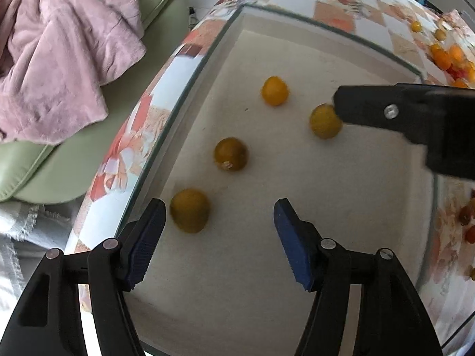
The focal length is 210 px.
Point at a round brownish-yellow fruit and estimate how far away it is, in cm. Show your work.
Position in the image: (189, 206)
Opposite edges: (171, 200), (208, 219)
Size in the image = sqrt((208 - 171)^2 + (219 - 200)^2) = 42 px
True size ≈ 2.5 cm
Distance from the camera = focal length * true size / size in the image = 210 * 2.5 / 42 = 12.5 cm
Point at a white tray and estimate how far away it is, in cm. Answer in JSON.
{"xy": [220, 290], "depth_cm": 11.7}
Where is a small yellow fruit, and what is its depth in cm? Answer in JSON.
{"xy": [326, 124], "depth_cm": 13.2}
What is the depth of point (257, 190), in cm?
14.1
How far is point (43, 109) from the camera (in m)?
0.31
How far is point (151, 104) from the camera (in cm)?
17.7
